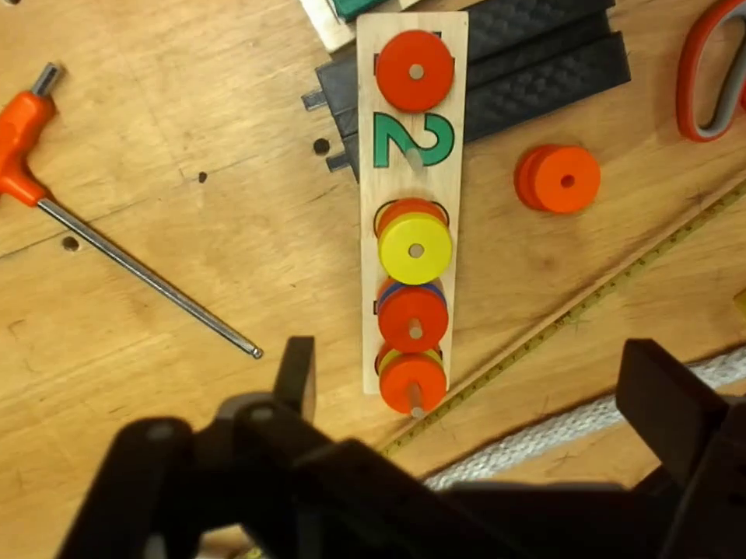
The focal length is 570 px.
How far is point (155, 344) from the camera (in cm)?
35.9
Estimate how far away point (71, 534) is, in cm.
8.3
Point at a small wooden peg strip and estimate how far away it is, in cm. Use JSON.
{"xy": [369, 178], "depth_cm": 29.7}
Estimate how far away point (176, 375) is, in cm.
36.6
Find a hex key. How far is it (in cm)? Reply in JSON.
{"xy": [14, 155], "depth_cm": 30.6}
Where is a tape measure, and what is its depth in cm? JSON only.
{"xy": [562, 317], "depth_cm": 33.9}
